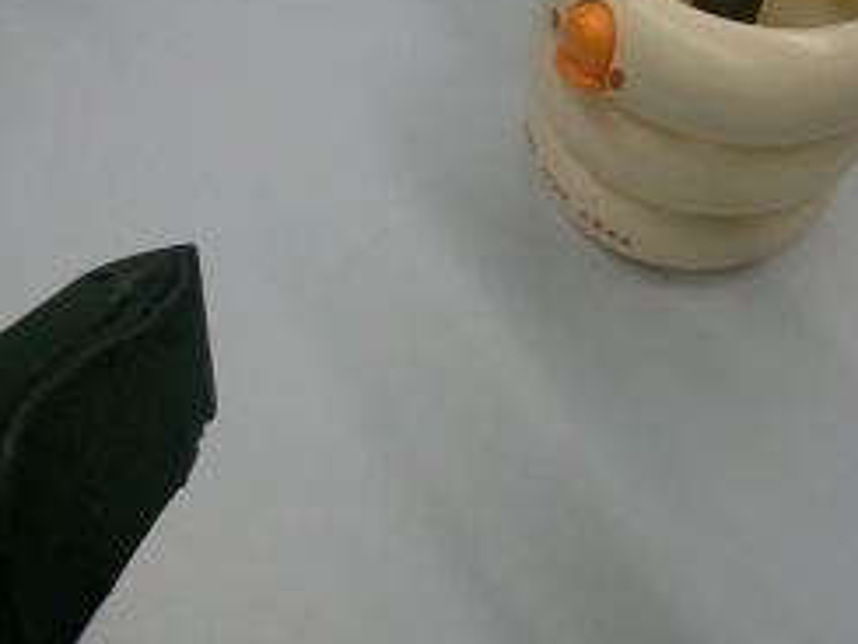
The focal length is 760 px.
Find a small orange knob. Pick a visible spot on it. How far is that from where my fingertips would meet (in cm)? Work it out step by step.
Where the fingertips would meet: pixel (573, 270), depth: about 11.2 cm
Small orange knob: pixel (590, 26), depth: about 16.9 cm
Forward = object depth - fingertip depth = 16.9 - 11.2 = 5.7 cm
Right of the fingertips: about 0.8 cm
Down from the fingertips: about -5.1 cm
Straight-line distance = sqrt(forward^2 + right^2 + down^2) = sqrt(5.7^2 + 0.8^2 + (-5.1)^2) = 7.7 cm
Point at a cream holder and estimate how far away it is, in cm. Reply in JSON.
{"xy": [702, 117], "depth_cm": 17.1}
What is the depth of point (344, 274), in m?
0.239
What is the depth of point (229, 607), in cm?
19.1
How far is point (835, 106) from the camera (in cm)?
16.9
